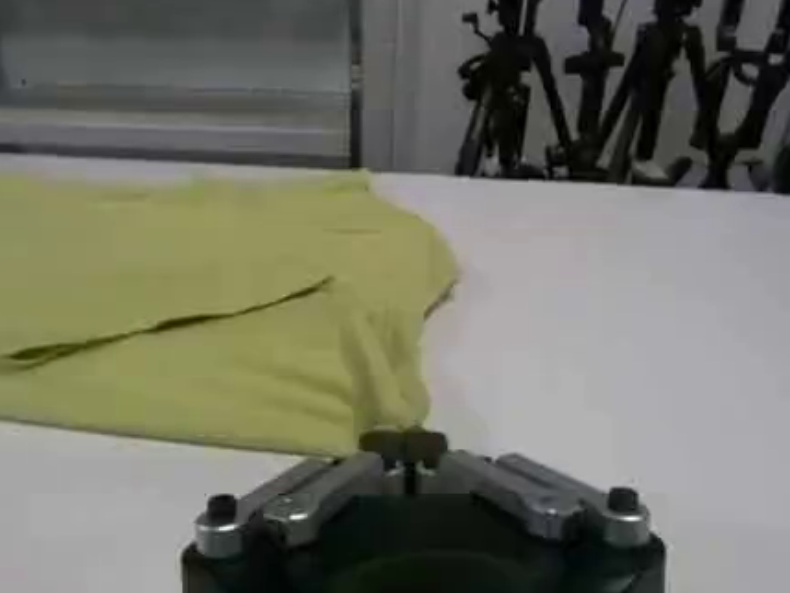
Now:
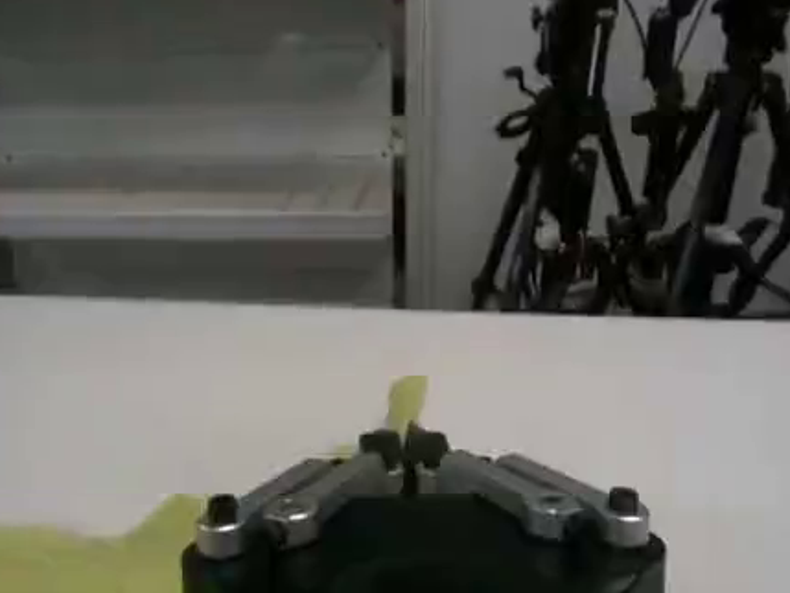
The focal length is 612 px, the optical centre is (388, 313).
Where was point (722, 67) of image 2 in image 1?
[652, 18]
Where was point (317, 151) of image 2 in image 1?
[300, 86]
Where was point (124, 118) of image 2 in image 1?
[128, 50]
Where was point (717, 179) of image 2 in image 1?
[642, 118]
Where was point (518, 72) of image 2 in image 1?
[473, 18]
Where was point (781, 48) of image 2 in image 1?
[699, 4]
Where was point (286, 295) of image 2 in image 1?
hidden
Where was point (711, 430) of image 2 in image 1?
[505, 226]
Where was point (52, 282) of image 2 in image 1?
hidden
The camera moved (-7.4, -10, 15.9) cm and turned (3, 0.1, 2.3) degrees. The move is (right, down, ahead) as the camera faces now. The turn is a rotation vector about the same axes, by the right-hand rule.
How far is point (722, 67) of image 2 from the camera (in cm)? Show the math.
Same point in image 1: (652, 18)
Lens distortion: small
With the camera's turn undone = (652, 18) rotated by (-3, -0.1, -2.3) degrees = (633, 47)
Shift in x = 633 - 722 = -89 px
Pixels from centre = 633 - 388 = 245 px
Depth = (focal length · move right - pixels from centre · move ahead) / shift = (612 · (-7.4) - 245 · 15.9) / (-89) = (-4528.8 - 3895.5) / (-89) = -8424.3 / (-89) = 94.7 cm
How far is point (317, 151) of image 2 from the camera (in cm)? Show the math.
Same point in image 1: (300, 86)
Lens distortion: small
With the camera's turn undone = (300, 86) rotated by (-3, -0.1, -2.3) degrees = (292, 125)
Shift in y = 125 - 151 = -26 px
Pixels from centre = 125 - 313 = -188 px
Depth = (focal length · move down - pixels from centre · move ahead) / shift = (612 · (-10) - (-188) · 15.9) / (-26) = (-6120 - (-2989.2)) / (-26) = -3130.8 / (-26) = 120.4 cm
